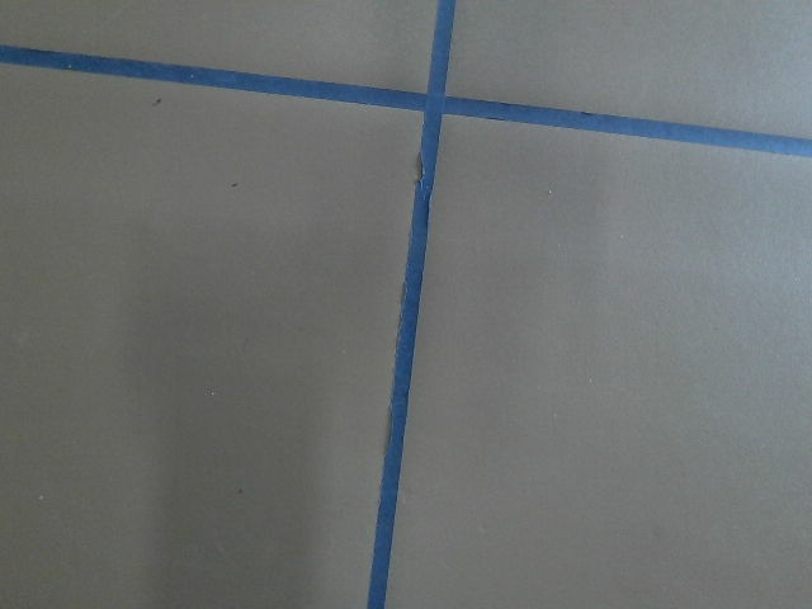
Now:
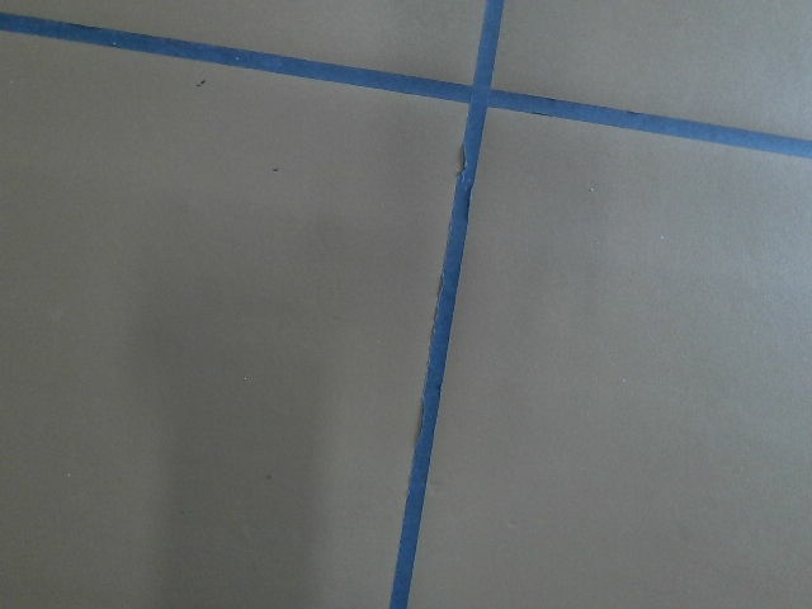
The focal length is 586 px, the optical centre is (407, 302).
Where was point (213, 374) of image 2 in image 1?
[181, 391]
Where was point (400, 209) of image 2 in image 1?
[360, 219]
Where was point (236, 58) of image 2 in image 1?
[191, 76]
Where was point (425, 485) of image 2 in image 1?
[396, 493]
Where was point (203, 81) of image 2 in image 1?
[159, 100]
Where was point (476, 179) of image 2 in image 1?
[434, 186]
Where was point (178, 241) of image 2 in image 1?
[140, 260]
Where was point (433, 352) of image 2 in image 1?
[398, 359]
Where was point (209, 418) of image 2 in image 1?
[179, 434]
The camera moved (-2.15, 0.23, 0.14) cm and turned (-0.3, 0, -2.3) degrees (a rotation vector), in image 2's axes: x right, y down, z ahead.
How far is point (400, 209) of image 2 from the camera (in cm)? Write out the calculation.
Match in image 1: (360, 219)
Lens distortion: small
Without the rotation = (360, 219) rotated by (0.3, 0, 2.3) degrees = (363, 214)
Disparity in x = 363 - 400 = -37 px
Pixels from centre = 363 - 407 = -44 px
Depth = (focal length * move right - pixels from centre * move ahead) / disparity = (586 * (-2.15) - (-44) * 0.14) / (-37) = (-1259.9 - (-6.16)) / (-37) = -1253.74 / (-37) = 33.9 cm
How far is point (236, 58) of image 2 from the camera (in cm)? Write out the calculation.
Match in image 1: (191, 76)
Lens distortion: small
Without the rotation = (191, 76) rotated by (0.3, 0, 2.3) degrees = (200, 64)
Disparity in x = 200 - 236 = -36 px
Pixels from centre = 200 - 407 = -207 px
Depth = (focal length * move right - pixels from centre * move ahead) / disparity = (586 * (-2.15) - (-207) * 0.14) / (-36) = (-1259.9 - (-28.98)) / (-36) = -1230.92 / (-36) = 34.2 cm
